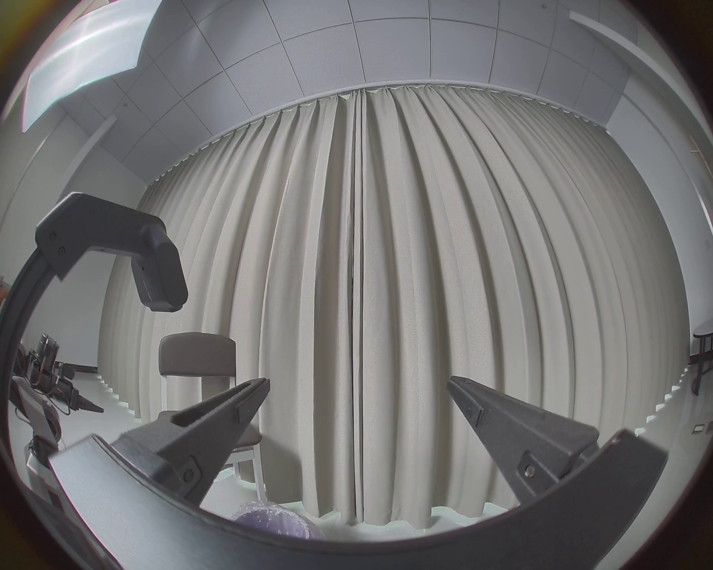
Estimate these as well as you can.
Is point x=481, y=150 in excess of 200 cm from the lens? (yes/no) No
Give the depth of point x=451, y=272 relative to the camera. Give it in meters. ~0.713 m
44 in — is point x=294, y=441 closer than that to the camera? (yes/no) Yes
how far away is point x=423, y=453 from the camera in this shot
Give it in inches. ~19.9 in
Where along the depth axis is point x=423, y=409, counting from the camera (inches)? ~21.9 in
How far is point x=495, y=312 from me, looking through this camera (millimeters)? ~622 mm
